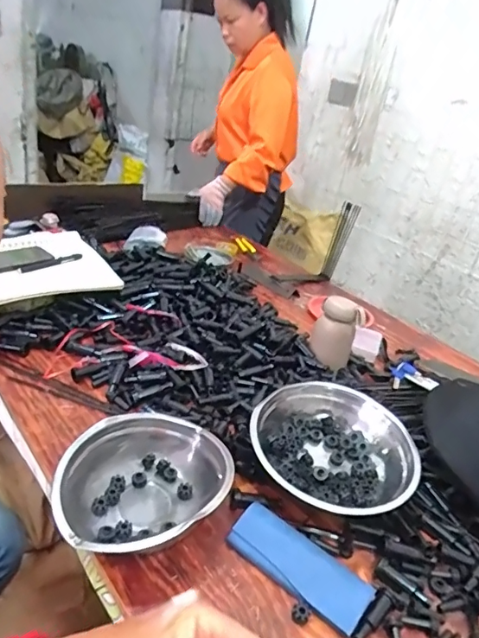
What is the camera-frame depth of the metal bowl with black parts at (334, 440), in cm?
66.3
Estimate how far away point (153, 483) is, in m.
0.545
